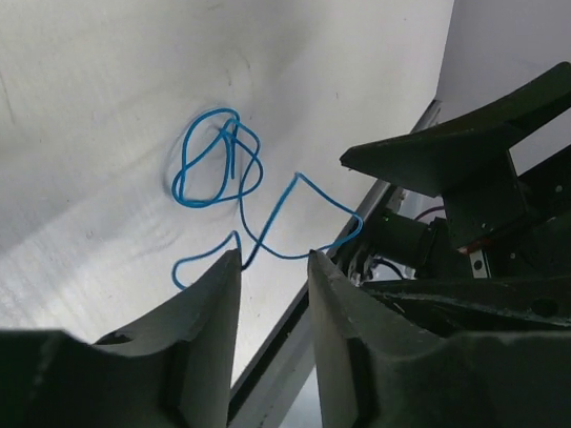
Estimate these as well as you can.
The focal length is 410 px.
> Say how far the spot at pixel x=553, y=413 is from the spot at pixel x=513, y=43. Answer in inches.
~28.3 in
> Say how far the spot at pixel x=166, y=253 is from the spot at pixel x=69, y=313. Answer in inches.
~2.1 in
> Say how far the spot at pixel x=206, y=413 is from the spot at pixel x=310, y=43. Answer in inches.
~9.1 in
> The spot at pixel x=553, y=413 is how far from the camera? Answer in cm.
Its depth is about 3.0 cm.
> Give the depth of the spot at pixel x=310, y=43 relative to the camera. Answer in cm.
I'd say 25.8 cm.
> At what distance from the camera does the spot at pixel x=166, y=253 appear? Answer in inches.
Roughly 7.8 in.
